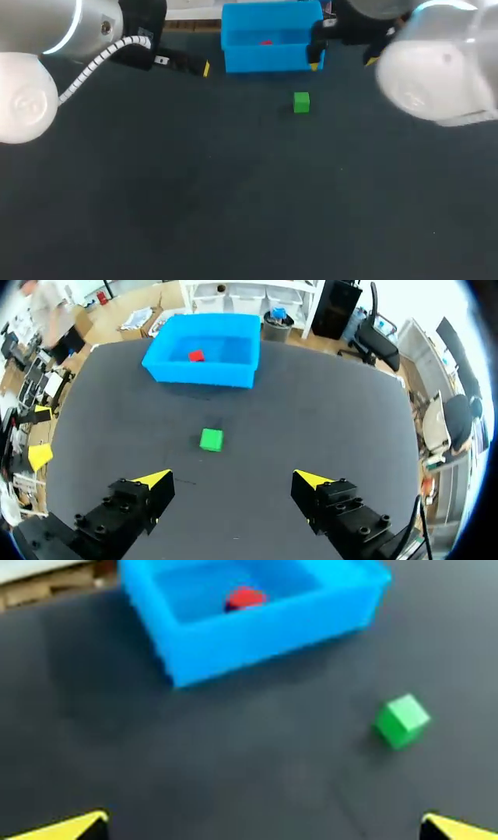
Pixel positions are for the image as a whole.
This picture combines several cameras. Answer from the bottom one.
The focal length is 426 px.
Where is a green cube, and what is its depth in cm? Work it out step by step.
Pixel: (406, 718)
Endpoints: (381, 740), (419, 703)
Size in the image = √((419 - 381)² + (740 - 703)²) = 53 px
Physical size ≈ 4.5 cm
Depth = focal length × physical size / size in the image = 426 × 4.5 / 53 = 36.2 cm
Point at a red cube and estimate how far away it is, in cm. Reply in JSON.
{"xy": [242, 595], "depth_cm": 40.1}
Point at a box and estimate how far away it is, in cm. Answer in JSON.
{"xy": [267, 635], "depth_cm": 36.6}
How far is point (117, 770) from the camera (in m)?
0.293
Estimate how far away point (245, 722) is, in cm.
34.2
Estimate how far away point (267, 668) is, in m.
0.387
